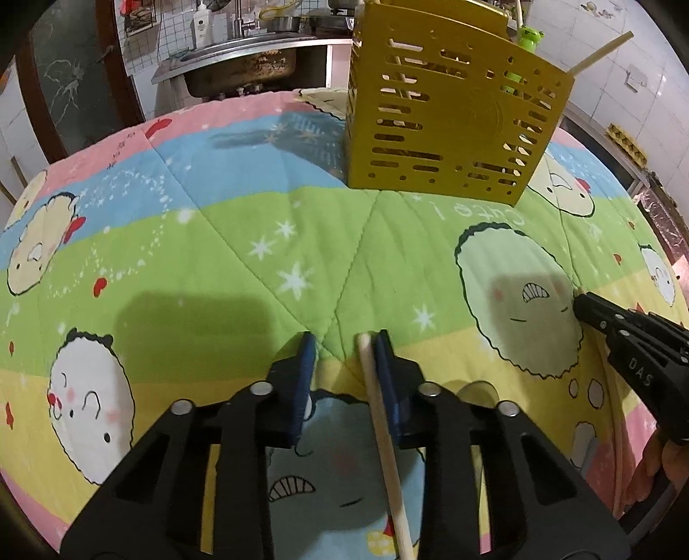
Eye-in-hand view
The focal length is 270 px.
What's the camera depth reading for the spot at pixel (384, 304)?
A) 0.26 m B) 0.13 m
B) 0.13 m
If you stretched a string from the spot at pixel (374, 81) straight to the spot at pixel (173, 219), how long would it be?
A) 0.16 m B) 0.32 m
A) 0.16 m
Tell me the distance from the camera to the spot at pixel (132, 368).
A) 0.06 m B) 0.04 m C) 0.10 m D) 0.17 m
C) 0.10 m
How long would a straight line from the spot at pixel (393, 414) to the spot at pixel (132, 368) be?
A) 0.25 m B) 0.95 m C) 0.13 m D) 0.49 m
C) 0.13 m
